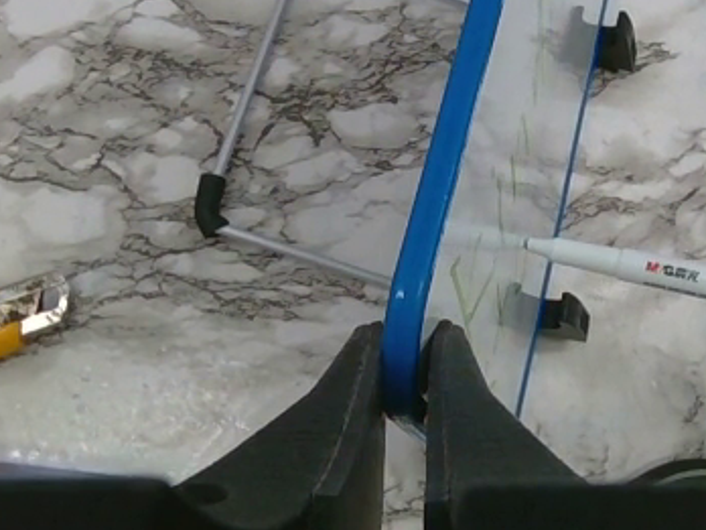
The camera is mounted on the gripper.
The 3D distance between the surface at (585, 376) and the surface at (76, 419) comes to 8.2 in.
Relative to the camera, the surface at (29, 175) sits at a depth of 13.3 in.
Measured from the camera, the surface at (585, 376) is 13.6 in away.
The surface at (276, 90) appears at a camera distance of 14.2 in.
The distance between the lens and the surface at (354, 47) is 14.6 in.
The surface at (349, 277) is at a depth of 13.5 in.
A straight line from the surface at (276, 90) to the surface at (349, 277) would be 3.6 in long.
The range from the camera to the surface at (76, 419) is 12.5 in.
